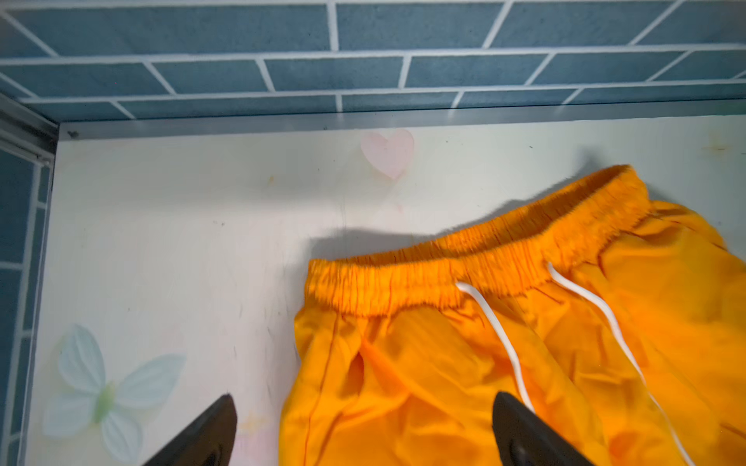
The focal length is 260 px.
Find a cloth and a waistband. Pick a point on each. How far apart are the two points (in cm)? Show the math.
Cloth: pixel (405, 372), depth ≈ 19.6 cm
Waistband: pixel (495, 256), depth ≈ 23.0 cm
Difference across the image ≈ 11.7 cm
Depth difference = 23.0 - 19.6 = 3.4 cm
Distance = sqrt(difference across the image^2 + depth difference^2) = sqrt(11.7^2 + 3.4^2) = 12.2 cm
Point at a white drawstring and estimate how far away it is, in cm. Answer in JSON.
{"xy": [563, 282], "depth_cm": 21.1}
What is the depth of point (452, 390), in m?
0.192
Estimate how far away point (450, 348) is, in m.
0.200
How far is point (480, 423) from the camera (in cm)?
18.8
